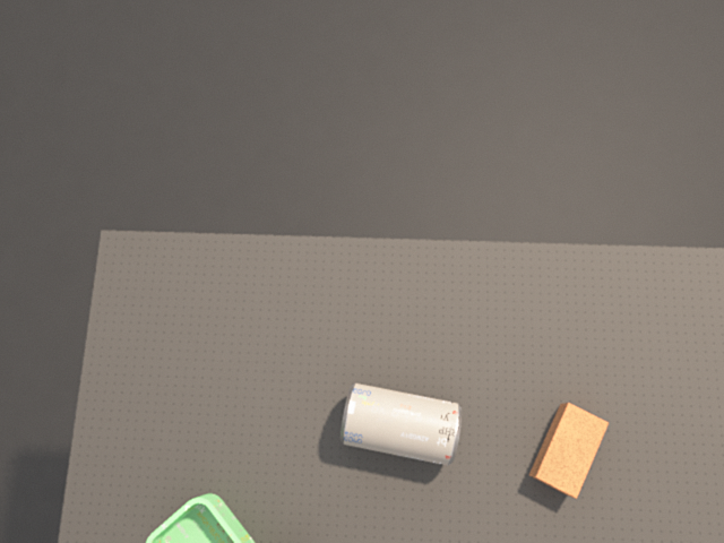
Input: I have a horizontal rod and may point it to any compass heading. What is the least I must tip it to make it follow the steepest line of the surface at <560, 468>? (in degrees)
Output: 0
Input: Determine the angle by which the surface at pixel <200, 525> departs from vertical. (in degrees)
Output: 90
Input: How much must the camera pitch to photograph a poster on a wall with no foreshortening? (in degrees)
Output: 76
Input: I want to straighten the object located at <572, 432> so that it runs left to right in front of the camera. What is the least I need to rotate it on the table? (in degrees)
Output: 63
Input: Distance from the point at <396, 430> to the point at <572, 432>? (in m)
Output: 0.19
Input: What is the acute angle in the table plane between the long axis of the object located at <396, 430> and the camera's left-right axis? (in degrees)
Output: 11
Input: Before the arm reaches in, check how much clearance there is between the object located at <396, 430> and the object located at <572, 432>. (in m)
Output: 0.09
